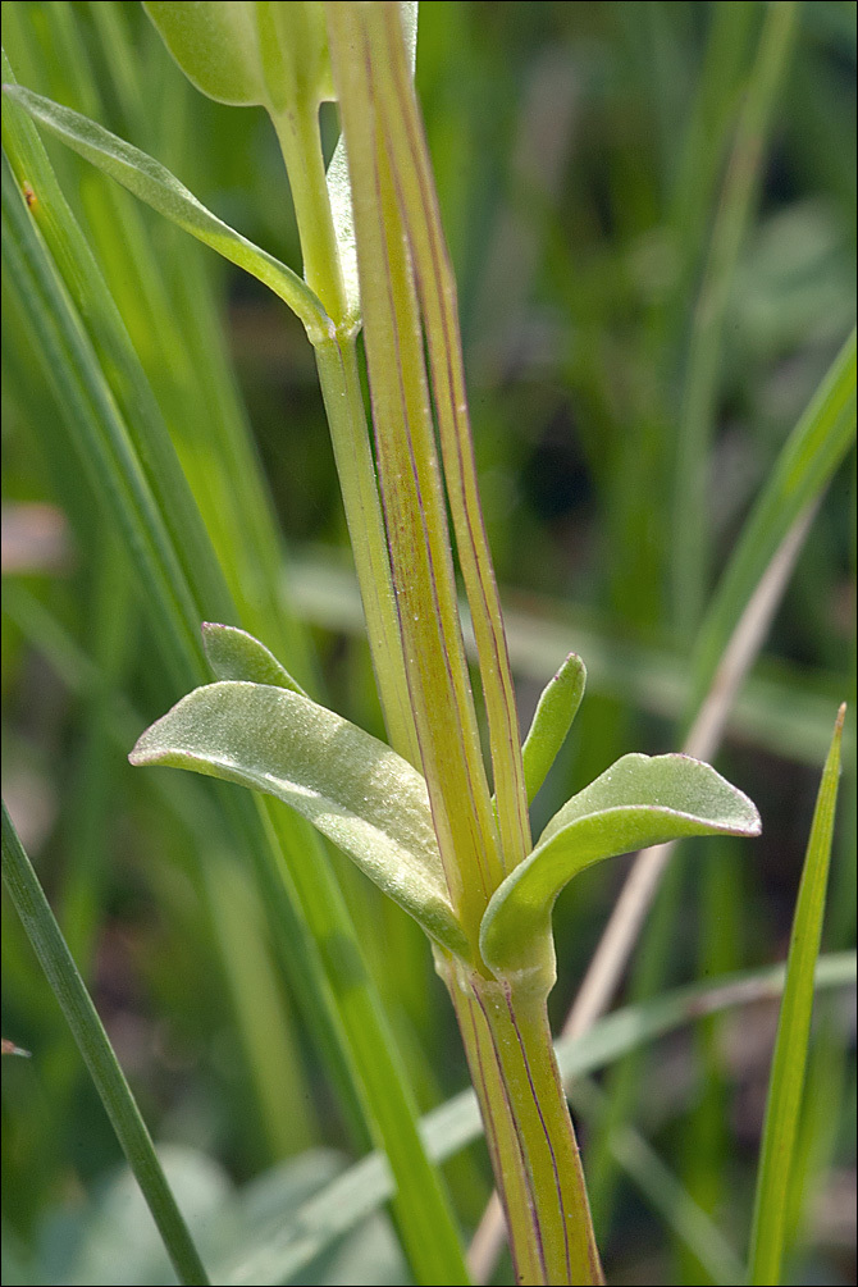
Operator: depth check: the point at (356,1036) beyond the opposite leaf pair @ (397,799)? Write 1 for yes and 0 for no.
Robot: 1
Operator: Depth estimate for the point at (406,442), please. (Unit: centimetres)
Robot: Roughly 11.6cm
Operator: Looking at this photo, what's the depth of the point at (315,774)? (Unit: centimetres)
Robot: Roughly 12.2cm
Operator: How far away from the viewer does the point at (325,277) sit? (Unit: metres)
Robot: Roughly 0.121m
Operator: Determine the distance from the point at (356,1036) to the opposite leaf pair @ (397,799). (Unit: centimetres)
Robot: Roughly 3.9cm
